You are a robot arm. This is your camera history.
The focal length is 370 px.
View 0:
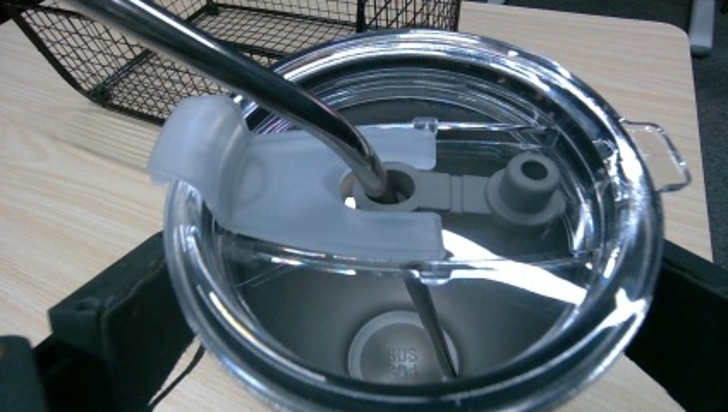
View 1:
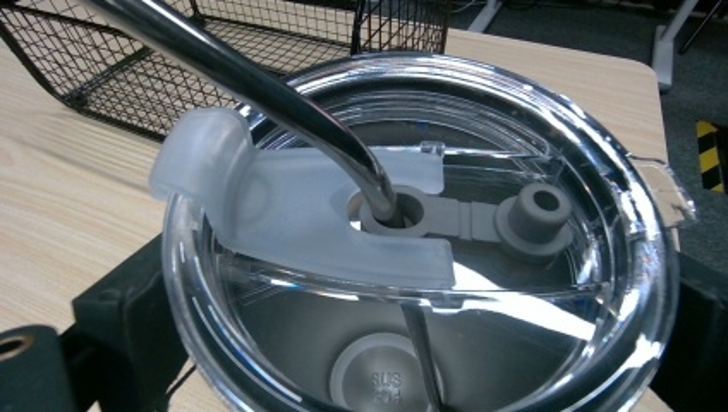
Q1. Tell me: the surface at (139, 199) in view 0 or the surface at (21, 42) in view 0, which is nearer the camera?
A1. The surface at (139, 199) in view 0

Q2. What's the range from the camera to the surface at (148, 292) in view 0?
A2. 0.063 metres

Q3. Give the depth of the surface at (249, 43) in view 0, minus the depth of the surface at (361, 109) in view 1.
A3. 0.312 metres

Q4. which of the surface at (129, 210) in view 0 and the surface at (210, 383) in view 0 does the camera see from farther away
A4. The surface at (129, 210) in view 0

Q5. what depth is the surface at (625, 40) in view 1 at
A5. 1.581 metres

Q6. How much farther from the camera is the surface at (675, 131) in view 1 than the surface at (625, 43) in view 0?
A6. 0.864 metres

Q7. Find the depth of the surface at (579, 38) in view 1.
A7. 1.602 metres

